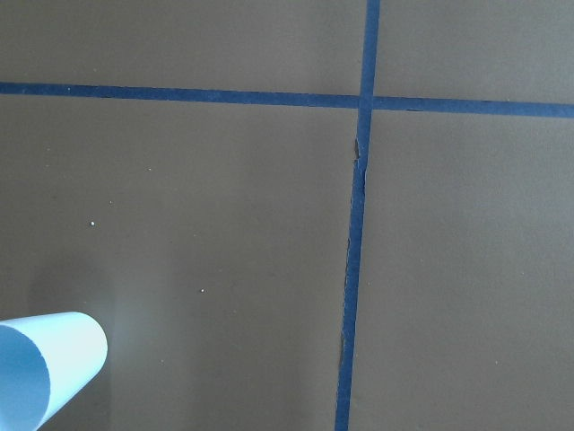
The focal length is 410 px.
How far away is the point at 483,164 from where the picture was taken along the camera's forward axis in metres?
0.312

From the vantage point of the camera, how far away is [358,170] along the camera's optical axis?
1.057ft

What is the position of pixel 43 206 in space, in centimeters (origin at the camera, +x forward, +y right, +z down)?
(34.9, -20.6, -0.7)

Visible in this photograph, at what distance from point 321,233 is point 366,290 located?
0.055m

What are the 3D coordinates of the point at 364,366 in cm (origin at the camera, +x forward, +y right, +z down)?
(31.9, 5.9, 11.7)

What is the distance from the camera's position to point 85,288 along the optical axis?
1.128ft

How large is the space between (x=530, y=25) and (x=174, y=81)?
0.278m

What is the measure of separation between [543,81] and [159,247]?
323mm

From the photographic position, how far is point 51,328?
0.936 ft

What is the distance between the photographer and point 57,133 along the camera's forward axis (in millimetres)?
349

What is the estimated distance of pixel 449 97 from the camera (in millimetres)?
316

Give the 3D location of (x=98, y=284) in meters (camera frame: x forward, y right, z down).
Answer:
(0.343, -0.157, 0.058)

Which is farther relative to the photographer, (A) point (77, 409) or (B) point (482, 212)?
(A) point (77, 409)

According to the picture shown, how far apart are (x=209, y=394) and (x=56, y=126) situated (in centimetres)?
25.6

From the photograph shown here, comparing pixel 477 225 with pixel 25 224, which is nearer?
pixel 477 225

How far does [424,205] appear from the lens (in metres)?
0.316

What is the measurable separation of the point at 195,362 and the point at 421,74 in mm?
287

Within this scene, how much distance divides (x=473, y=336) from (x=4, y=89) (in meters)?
0.434

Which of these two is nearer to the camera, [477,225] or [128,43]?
[477,225]

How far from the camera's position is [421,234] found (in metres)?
0.316

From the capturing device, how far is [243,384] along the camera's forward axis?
32.9cm
